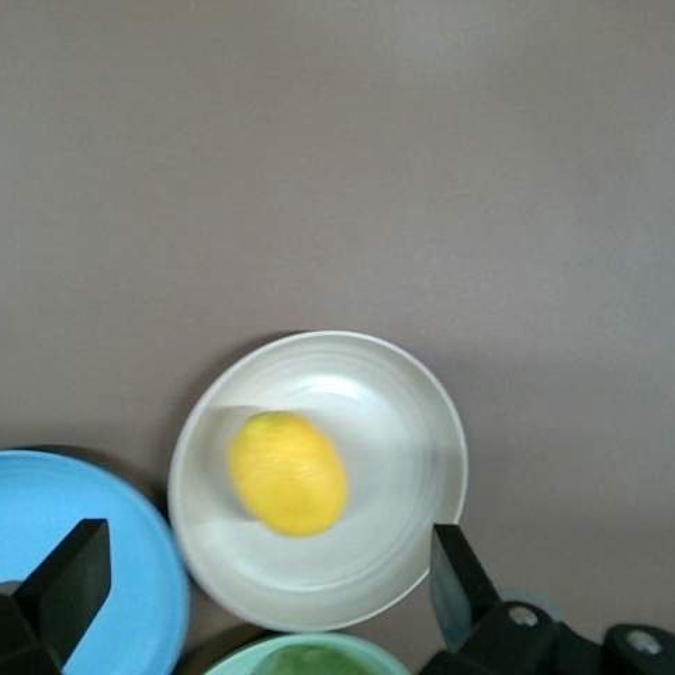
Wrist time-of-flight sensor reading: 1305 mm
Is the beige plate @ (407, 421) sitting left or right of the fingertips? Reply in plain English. To line up with the beige plate @ (407, 421), the gripper must shift right.
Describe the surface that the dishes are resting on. The dishes rest on a plain, smooth, greyish-brown surface.
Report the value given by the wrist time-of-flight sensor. 1305 mm
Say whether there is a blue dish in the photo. Yes, there is.
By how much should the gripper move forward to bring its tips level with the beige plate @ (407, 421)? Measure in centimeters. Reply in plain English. Counting only the direction the gripper points, the beige plate @ (407, 421) is ahead of the jaw tips by 20.8 centimetres.
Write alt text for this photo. A yellow lemon sits in a white dish, with blue and green dishes partly in view and black gripper fingers at the lower edges.
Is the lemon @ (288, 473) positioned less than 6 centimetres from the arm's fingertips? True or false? False
